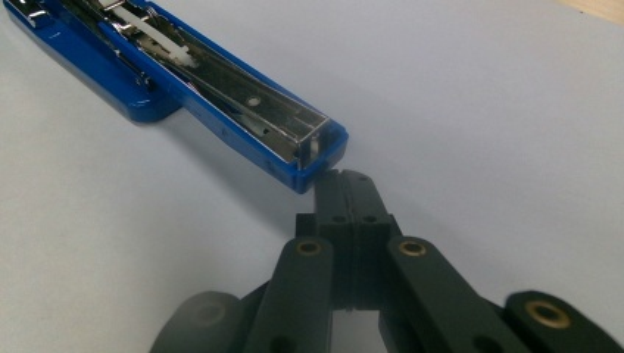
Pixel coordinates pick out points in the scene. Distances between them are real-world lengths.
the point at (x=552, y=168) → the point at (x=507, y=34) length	3.9 inches
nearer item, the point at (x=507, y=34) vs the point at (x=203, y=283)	The point at (x=203, y=283)
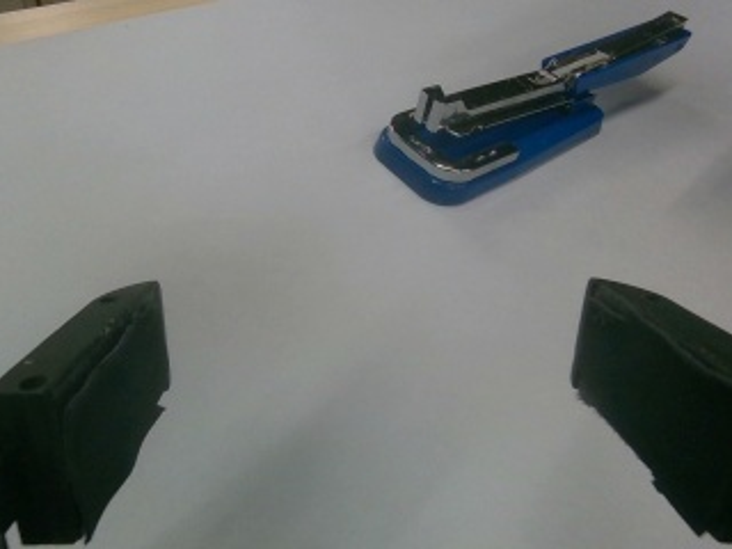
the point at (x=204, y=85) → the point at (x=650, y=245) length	9.6 inches
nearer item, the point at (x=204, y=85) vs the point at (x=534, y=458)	The point at (x=534, y=458)
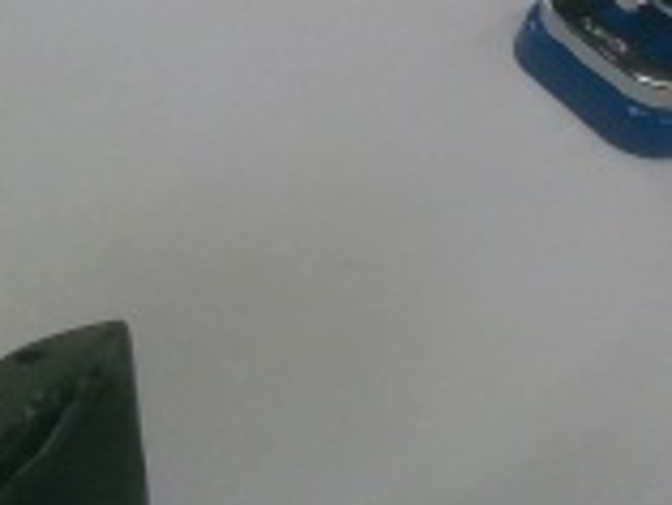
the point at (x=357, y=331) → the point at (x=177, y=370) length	1.4 inches
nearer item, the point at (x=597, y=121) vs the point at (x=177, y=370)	The point at (x=177, y=370)
